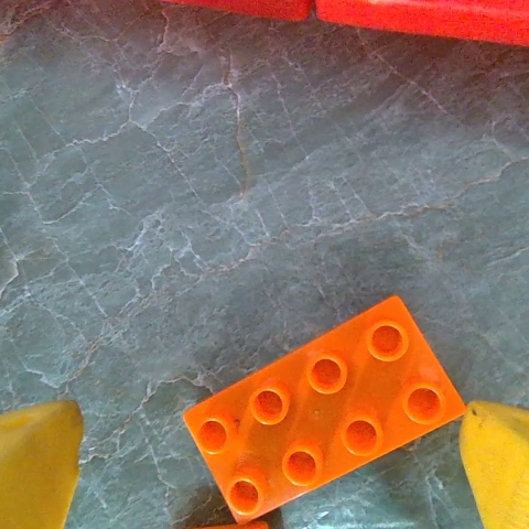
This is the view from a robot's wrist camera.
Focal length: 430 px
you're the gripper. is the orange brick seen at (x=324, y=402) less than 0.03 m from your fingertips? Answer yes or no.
yes
